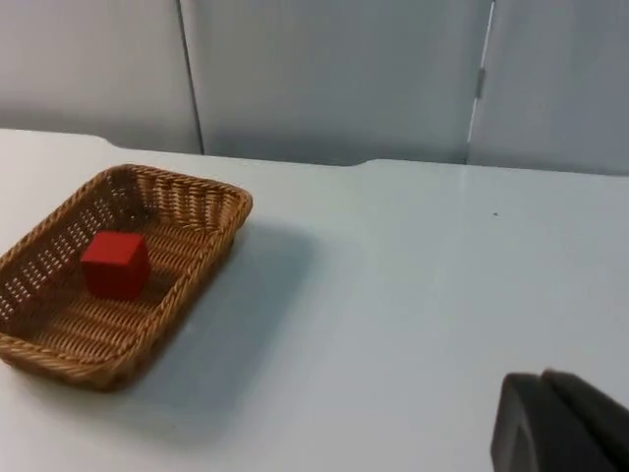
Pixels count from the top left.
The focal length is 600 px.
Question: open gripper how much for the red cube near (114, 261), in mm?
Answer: 72 millimeters

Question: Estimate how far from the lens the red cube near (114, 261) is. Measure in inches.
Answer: 24.0 inches

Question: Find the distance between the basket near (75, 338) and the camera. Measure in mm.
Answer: 596 millimeters

